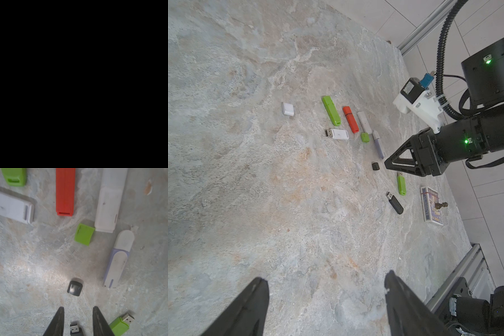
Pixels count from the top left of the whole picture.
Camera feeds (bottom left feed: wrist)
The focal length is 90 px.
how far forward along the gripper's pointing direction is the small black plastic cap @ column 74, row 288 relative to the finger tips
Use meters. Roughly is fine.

Estimated 0.03 meters.

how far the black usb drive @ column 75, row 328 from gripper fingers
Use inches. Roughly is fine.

Around 3 inches, I'd say.

